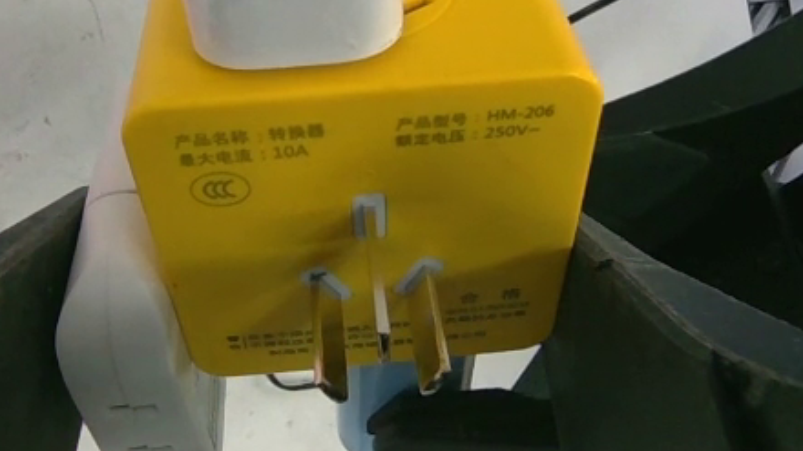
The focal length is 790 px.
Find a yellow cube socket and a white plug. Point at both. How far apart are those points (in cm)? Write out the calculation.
Yellow cube socket: pixel (358, 187), depth ~ 9.9 cm
White plug: pixel (148, 400), depth ~ 11.3 cm
Difference in the image plane ~ 4.4 cm
Depth difference = 11.3 - 9.9 = 1.4 cm
Distance = sqrt(difference in the image plane**2 + depth difference**2) = sqrt(4.4**2 + 1.4**2) = 4.6 cm
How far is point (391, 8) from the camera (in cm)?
9.0
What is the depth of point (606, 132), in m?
0.173
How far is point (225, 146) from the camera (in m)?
0.093
